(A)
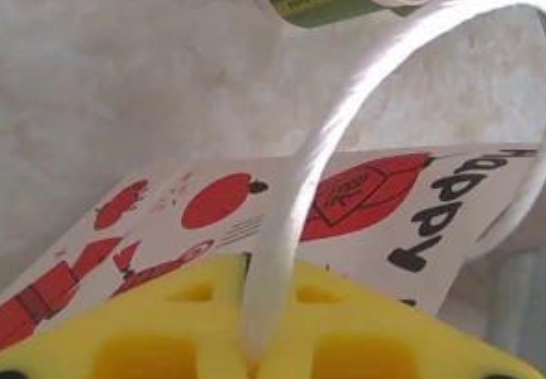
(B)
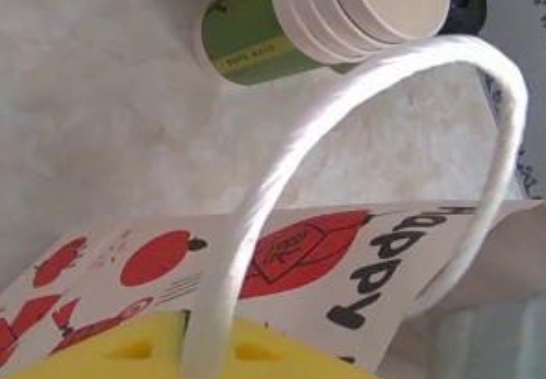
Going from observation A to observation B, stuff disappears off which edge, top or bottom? bottom
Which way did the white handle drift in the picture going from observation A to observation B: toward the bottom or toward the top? toward the bottom
